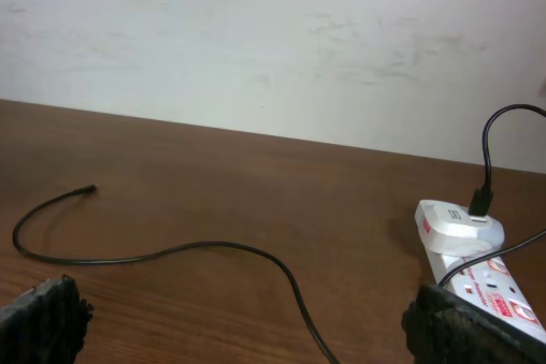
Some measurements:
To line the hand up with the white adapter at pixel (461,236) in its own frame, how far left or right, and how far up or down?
19.8 cm right / 12.2 cm down

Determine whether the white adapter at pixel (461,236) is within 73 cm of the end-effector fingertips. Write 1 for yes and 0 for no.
1

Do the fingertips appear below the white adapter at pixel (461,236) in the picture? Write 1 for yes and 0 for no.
1

